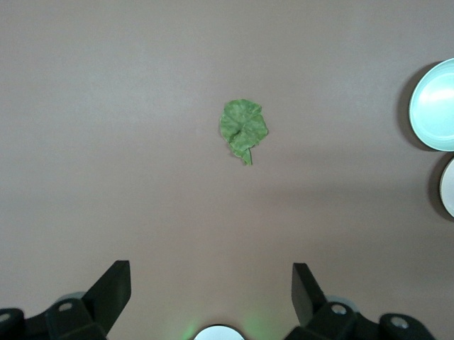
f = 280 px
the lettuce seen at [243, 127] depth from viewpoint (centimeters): 62
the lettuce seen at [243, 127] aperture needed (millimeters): 107
